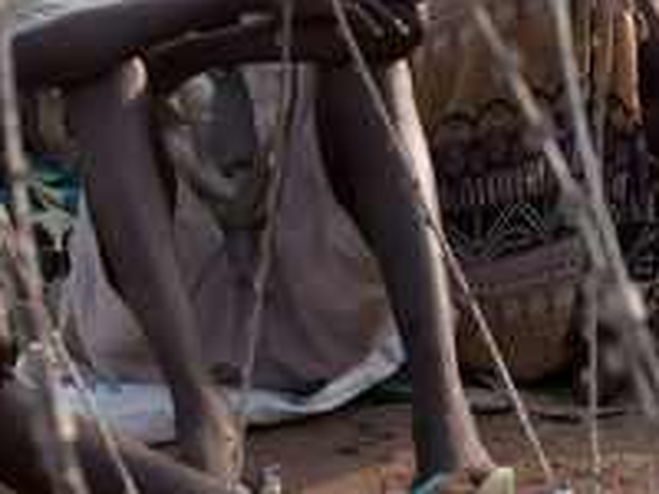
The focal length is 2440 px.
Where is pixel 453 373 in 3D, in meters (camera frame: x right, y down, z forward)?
(0.16, 0.16, 3.07)

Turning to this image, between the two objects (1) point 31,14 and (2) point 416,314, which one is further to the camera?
(1) point 31,14

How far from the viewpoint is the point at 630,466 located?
3302mm

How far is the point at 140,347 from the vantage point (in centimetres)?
349

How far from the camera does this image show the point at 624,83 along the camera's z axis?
3.59m

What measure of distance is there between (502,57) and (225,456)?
80.0 inches

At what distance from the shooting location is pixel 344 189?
3429mm

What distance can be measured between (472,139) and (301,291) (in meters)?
0.35

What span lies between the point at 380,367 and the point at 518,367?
205 millimetres

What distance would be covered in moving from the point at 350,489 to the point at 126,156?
1.75 ft

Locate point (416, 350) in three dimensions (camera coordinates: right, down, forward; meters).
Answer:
(0.11, 0.13, 3.08)

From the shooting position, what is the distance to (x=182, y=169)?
3.52 meters

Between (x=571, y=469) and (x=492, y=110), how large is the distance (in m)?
0.59

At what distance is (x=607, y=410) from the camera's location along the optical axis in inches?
137

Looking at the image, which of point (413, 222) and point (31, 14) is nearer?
point (413, 222)

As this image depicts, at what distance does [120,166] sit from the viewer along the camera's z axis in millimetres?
3201

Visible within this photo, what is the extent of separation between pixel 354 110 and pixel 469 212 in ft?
1.38

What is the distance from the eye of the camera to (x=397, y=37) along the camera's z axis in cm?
308

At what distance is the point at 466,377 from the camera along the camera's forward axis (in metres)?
3.63

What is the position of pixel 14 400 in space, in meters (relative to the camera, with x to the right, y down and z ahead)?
(-0.38, 0.18, 2.92)
